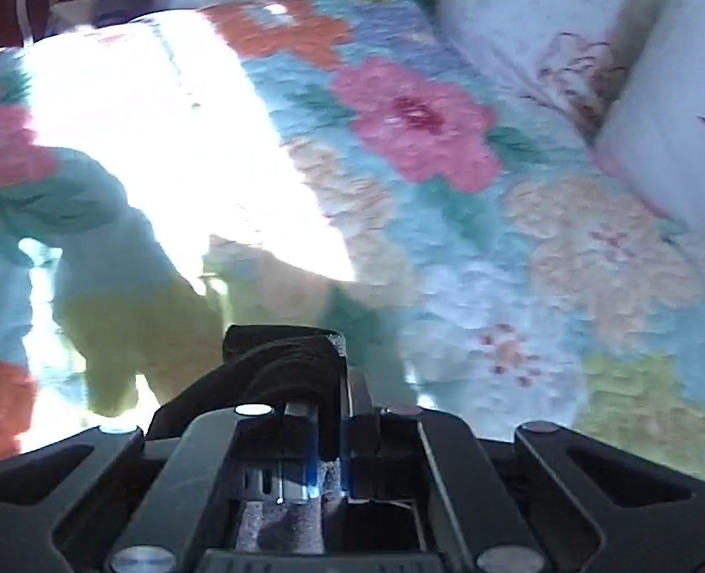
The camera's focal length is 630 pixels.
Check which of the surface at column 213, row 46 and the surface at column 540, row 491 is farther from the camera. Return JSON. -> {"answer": "surface at column 213, row 46"}
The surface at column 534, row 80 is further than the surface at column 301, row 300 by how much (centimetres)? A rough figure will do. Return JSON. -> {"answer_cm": 27}
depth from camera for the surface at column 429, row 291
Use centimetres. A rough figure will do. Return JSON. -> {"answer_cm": 37}
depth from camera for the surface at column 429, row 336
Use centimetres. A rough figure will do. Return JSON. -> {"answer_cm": 35}
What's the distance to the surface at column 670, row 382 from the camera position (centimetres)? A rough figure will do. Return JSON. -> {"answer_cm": 40}
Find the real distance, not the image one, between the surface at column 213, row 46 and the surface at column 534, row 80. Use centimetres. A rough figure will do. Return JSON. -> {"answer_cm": 33}
